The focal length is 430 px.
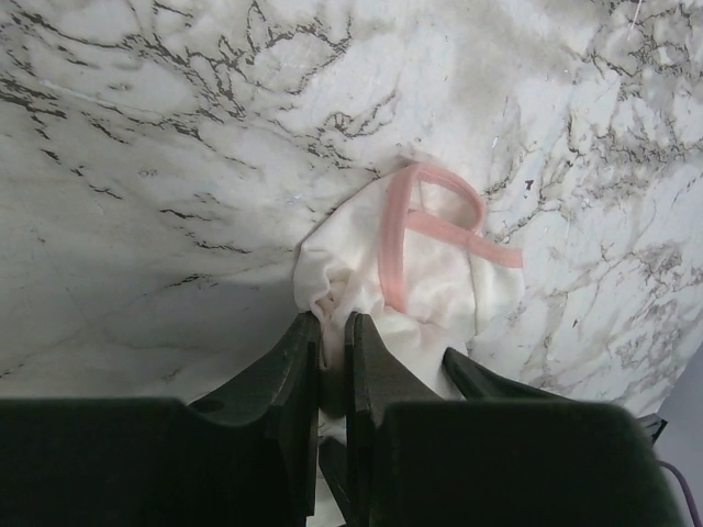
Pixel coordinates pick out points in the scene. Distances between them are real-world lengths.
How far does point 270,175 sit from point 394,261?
0.191 ft

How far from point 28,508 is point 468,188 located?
0.169 meters

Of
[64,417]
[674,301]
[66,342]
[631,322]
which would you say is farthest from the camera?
[674,301]

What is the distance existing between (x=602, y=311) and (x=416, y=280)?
0.767ft

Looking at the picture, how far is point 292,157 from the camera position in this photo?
0.425 feet

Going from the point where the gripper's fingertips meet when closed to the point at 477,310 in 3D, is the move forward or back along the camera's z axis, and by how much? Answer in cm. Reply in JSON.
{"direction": "forward", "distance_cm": 4.4}

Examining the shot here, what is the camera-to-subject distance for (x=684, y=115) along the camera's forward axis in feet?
0.883

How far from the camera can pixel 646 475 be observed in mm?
30

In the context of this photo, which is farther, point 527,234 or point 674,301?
point 674,301

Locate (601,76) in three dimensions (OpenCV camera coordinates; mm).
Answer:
(116, -91, 201)

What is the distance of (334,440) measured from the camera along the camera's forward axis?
7.73 inches

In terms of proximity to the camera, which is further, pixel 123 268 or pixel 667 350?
pixel 667 350

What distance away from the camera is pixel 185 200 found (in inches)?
4.60

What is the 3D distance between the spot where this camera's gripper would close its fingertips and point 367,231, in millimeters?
35

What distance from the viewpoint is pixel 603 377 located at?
0.410 m

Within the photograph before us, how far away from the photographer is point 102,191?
10.5 centimetres

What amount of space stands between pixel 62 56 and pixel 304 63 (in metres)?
0.058

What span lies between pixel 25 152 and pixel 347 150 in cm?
8.5

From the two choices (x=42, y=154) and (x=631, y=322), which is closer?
(x=42, y=154)

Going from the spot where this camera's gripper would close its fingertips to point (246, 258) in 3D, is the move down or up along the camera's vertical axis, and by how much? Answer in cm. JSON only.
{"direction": "up", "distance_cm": 2.2}

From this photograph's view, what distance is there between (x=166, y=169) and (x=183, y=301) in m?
0.040

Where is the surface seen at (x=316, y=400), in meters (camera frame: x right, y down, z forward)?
(-0.012, 0.040, 0.130)

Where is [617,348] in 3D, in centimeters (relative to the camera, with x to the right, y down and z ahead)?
(24.4, 7.4, 39.5)

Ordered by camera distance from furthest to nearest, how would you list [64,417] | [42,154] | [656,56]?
1. [656,56]
2. [42,154]
3. [64,417]

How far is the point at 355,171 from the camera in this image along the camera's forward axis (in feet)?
0.475

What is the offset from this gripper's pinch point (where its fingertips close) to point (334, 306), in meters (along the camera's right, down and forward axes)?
(-0.001, -0.005, 0.005)

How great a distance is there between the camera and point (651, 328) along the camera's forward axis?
0.433 m
